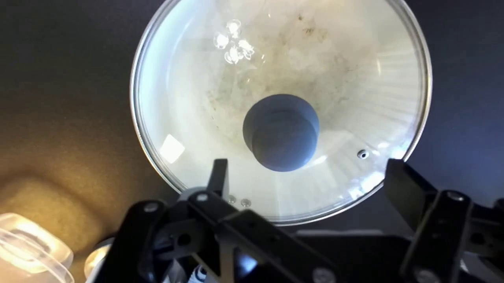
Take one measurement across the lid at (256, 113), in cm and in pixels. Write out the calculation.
True size ≈ 26.5 cm
Edges: (132, 113), (428, 113)
Size in the image = 428 - 132 = 296 px
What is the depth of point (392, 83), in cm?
27.5
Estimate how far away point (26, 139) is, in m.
0.36
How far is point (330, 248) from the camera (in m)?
0.09
